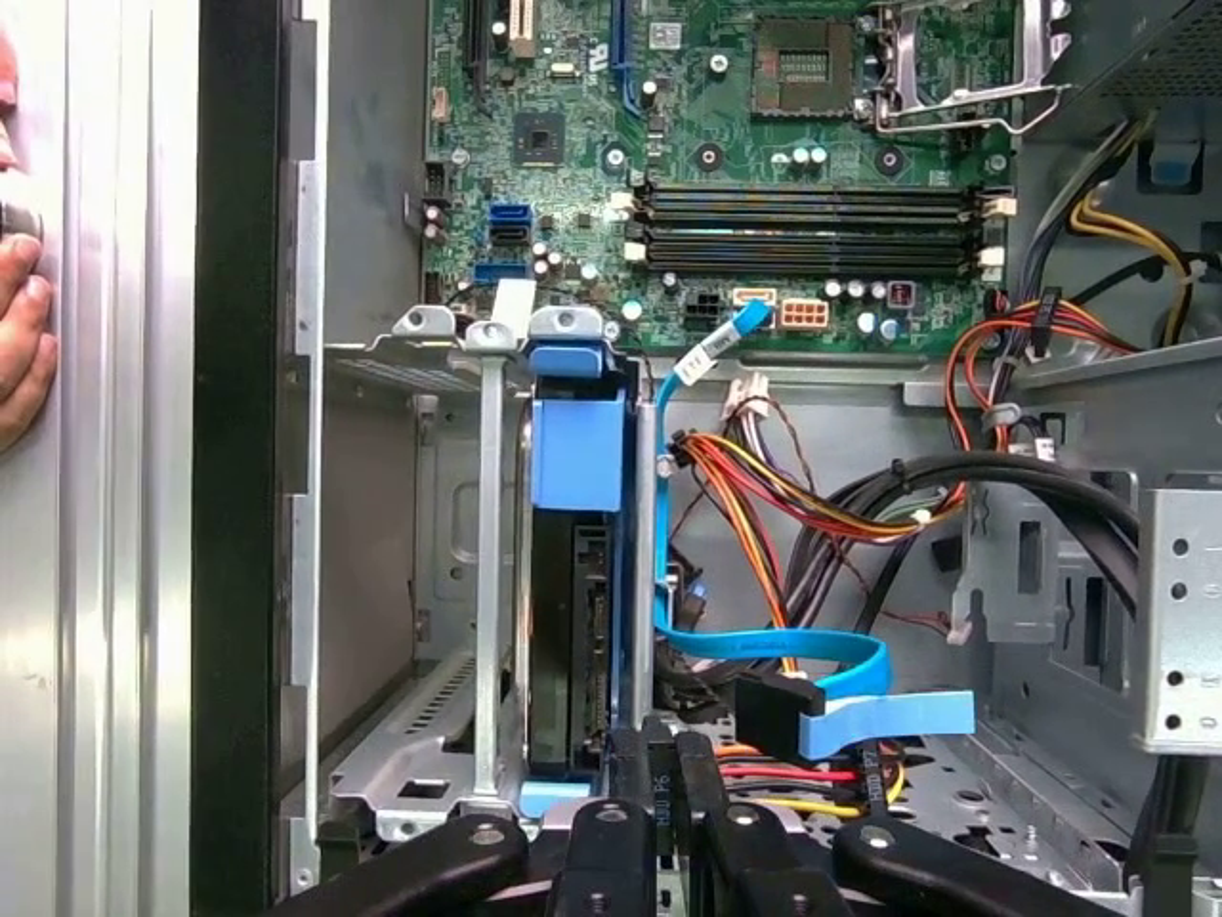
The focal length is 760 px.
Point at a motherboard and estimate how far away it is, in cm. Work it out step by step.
Position in the image: (673, 161)
Opposite edges: (426, 177), (1009, 177)
Size in the image = 1009 - 426 = 583 px
True size ≈ 24.4 cm
Distance = focal length × true size / size in the image = 760 × 24.4 / 583 = 31.8 cm
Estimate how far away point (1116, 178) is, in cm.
31.8
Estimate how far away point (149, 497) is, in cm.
34.9
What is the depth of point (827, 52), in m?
0.314
